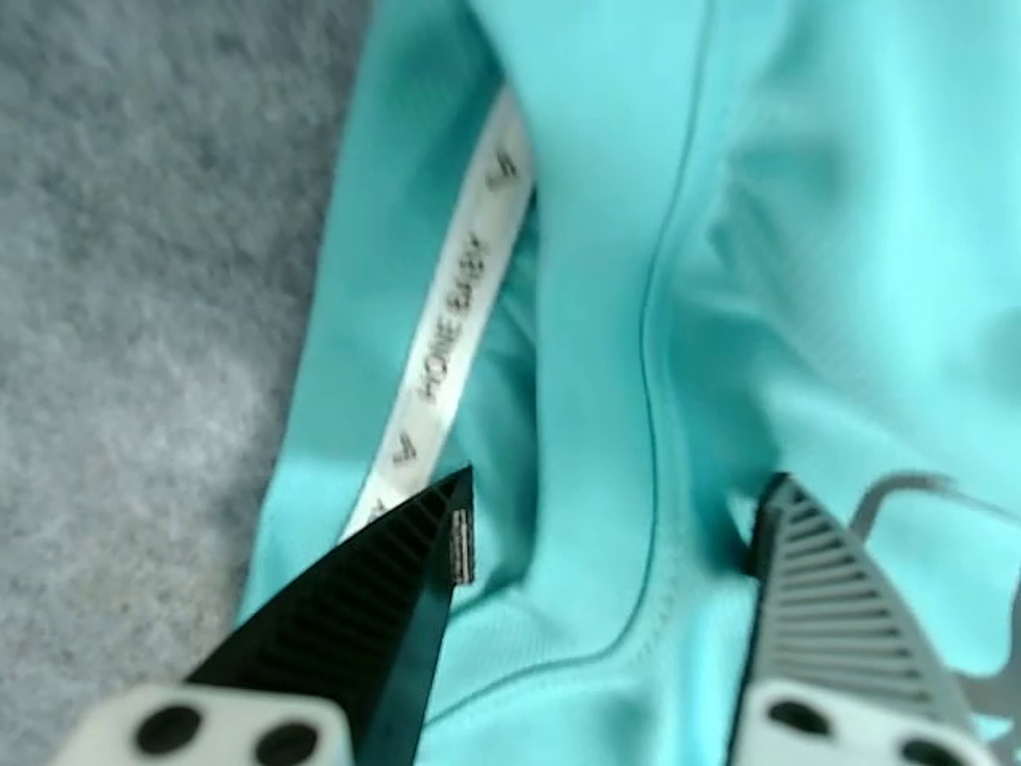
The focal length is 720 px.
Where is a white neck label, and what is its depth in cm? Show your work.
Position in the image: (498, 184)
Endpoints: (422, 313), (483, 334)
Size in the image = sqrt((483 - 422)^2 + (334 - 313)^2) = 65 px
Actual size: about 1.0 cm
Distance from the camera = focal length * actual size / size in the image = 720 * 1.0 / 65 = 11.1 cm
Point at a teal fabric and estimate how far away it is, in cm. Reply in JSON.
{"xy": [763, 280], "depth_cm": 11.0}
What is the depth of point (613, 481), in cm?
12.2
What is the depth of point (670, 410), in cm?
11.8
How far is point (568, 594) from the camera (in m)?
0.13
